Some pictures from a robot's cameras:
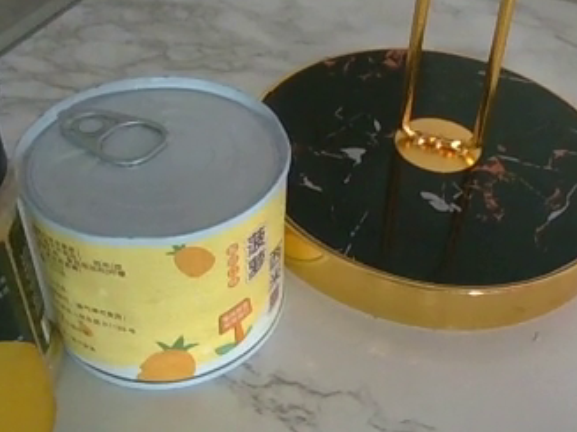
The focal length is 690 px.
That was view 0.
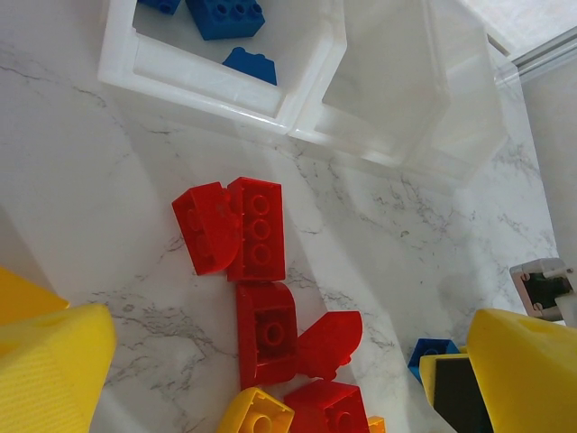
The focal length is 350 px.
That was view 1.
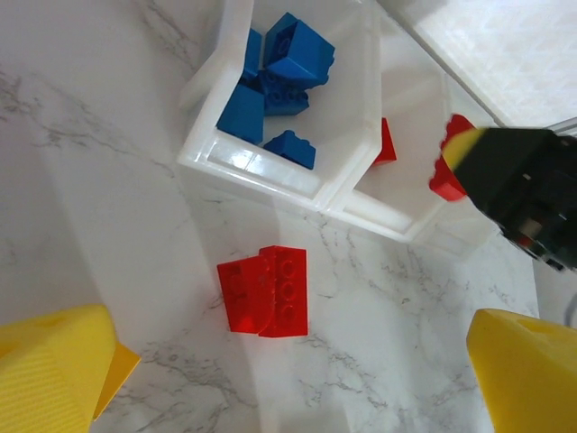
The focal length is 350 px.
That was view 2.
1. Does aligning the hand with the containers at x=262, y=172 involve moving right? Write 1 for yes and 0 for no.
0
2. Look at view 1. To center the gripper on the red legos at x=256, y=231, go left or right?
left
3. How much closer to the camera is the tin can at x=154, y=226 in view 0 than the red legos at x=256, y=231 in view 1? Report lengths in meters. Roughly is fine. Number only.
0.05
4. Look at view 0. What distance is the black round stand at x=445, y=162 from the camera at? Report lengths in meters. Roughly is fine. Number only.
0.27
